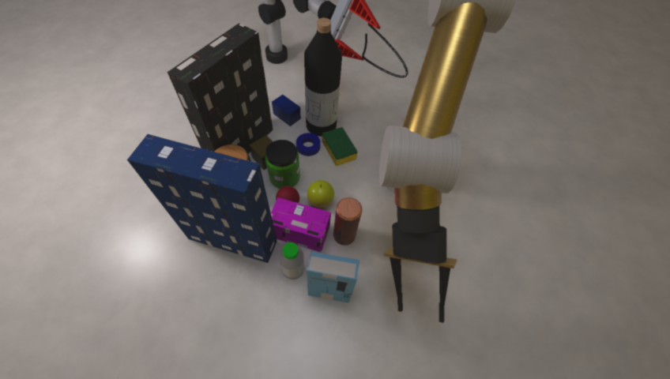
The estimated depth of the can at (347, 220) from the camera is 66 centimeters.
Between point (336, 298) and point (174, 129), the more distant from the lens is point (174, 129).
Subtracting the depth of point (253, 173) from that of point (203, 129) gives 21 centimeters.
Of the box at (225, 91) and point (14, 133), the more distant from the viewpoint is point (14, 133).
The z-distance from the camera to the jar at (283, 163) is 75 centimeters.
Of point (391, 303) and point (273, 52), the one farther from the camera is point (273, 52).
